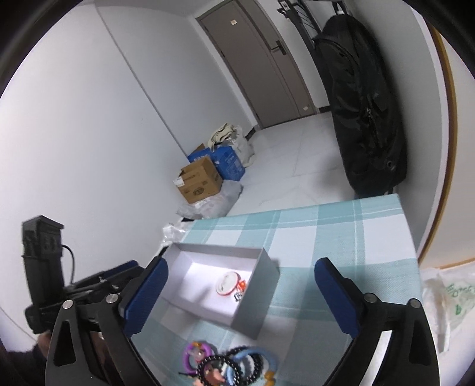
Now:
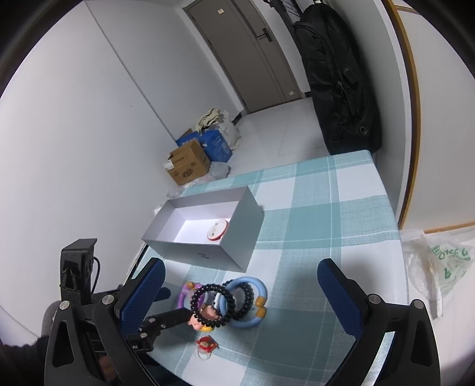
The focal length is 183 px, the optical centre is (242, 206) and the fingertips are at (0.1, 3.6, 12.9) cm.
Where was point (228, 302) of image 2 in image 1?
[236, 372]
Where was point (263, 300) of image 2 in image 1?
[272, 373]
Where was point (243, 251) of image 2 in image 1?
[255, 318]
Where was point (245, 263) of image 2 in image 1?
[256, 329]
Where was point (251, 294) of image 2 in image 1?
[260, 364]
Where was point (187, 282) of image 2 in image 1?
[193, 340]
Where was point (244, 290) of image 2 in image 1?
[253, 359]
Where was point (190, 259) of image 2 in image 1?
[197, 314]
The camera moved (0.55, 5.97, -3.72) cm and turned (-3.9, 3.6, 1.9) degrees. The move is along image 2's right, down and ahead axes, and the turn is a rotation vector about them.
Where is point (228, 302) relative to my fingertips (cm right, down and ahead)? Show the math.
Same point in image 1: (236, 372)
Lens distortion: too large to triangulate
Depth ≈ 17.5 cm
Right of the camera ≈ -1.5 cm
Down from the camera ≈ 10.2 cm
From the fingertips = (right, down, depth) - fingertips = (-1.5, 10.2, 17.5) - (0.1, 3.6, 12.9) = (-1.6, 6.6, 4.6) cm
Would closing now pinch that exact spot? no
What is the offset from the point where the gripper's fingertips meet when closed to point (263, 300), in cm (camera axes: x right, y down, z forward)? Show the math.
Same point in image 1: (272, 373)
Lens distortion: too large to triangulate
Depth ≈ 17.3 cm
Right of the camera ≈ 2.2 cm
Down from the camera ≈ 9.9 cm
From the fingertips = (right, down, depth) - fingertips = (2.2, 9.9, 17.3) - (0.1, 3.6, 12.9) = (2.1, 6.3, 4.4) cm
Would closing now pinch that exact spot? no
